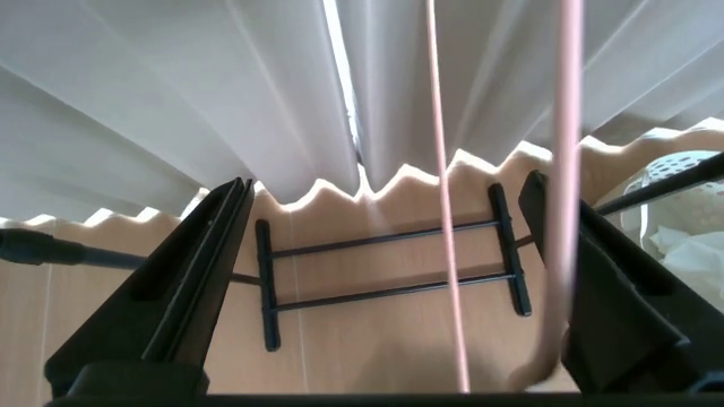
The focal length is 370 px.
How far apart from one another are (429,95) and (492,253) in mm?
615

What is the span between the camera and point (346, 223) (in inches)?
47.31

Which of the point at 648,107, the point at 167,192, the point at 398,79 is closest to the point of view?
the point at 398,79

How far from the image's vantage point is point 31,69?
494 millimetres

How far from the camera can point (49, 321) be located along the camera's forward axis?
1.170m

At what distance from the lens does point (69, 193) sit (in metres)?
0.970

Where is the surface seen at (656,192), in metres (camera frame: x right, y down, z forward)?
(0.393, -0.014, 0.481)

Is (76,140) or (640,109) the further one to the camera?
(640,109)

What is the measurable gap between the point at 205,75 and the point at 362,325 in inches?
32.67

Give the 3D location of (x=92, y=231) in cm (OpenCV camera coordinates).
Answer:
(-91.0, 9.5, 125.0)

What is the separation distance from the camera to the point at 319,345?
3.630ft

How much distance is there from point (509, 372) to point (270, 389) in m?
0.692

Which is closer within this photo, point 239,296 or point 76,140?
point 76,140

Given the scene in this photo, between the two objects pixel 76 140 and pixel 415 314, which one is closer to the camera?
pixel 76 140

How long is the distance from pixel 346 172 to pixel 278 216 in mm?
341

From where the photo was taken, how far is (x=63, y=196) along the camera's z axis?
99.6cm

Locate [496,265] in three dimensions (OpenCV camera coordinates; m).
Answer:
(0.422, 0.190, 1.133)

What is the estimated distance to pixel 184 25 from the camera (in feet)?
1.519

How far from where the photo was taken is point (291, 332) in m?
1.122

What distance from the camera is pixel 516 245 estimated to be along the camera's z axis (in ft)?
3.415

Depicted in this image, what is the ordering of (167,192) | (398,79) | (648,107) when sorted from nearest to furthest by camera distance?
(398,79)
(648,107)
(167,192)

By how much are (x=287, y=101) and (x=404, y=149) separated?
0.409 meters

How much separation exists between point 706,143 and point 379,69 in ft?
4.113
